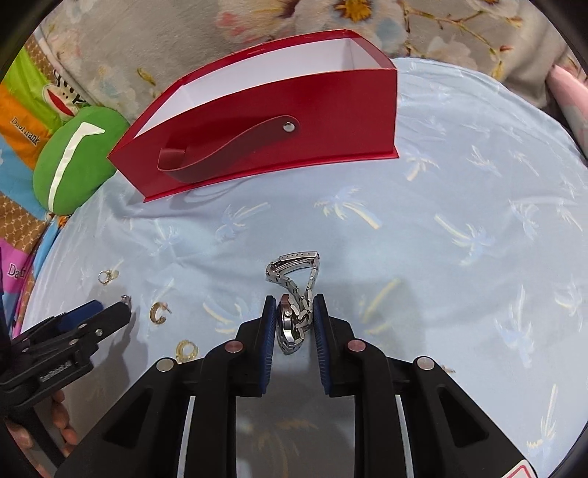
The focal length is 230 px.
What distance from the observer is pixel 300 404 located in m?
0.098

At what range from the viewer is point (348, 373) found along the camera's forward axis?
65mm

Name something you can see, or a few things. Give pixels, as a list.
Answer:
- orange cloth (26, 129)

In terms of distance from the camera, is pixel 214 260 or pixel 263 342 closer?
pixel 263 342

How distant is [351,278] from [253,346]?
0.078m

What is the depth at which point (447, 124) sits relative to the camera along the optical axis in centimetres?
22.0

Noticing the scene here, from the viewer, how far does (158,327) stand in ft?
0.470

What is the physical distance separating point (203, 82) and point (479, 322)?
0.505m

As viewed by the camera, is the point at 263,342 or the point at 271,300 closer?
the point at 263,342

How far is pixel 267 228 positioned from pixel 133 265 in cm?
15.1

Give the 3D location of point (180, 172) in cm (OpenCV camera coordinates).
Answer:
(-10.4, -6.8, 18.0)

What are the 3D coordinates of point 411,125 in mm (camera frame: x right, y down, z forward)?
(144, -152, 228)

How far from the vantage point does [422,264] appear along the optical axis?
12.9 cm

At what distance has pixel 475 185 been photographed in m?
0.156

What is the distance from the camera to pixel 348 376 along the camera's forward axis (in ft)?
0.209

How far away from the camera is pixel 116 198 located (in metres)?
0.314

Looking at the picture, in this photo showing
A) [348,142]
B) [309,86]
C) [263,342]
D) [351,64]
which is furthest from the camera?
[351,64]

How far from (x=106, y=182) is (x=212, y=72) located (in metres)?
0.360
